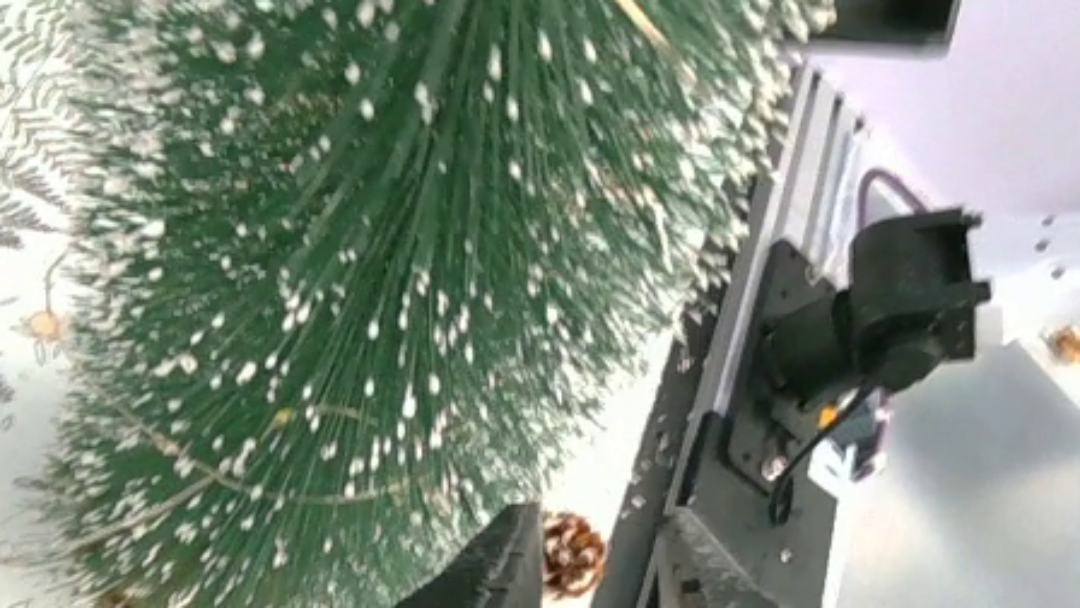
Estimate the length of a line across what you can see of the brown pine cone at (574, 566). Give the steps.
Real span ≈ 3.8 cm
Edge pixels: (574, 515), (574, 597)
Span in the image = 597 - 515 = 82 px
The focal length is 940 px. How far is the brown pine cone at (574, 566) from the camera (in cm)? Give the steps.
Distance = focal length · real span / span in the image = 940 · 3.8 / 82 = 43.6 cm
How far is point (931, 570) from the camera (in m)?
0.680
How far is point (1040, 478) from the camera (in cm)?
84.3
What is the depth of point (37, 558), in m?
0.326
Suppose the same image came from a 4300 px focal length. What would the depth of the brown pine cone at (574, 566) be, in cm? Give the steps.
Distance = focal length · real span / span in the image = 4300 · 3.8 / 82 = 199.3 cm
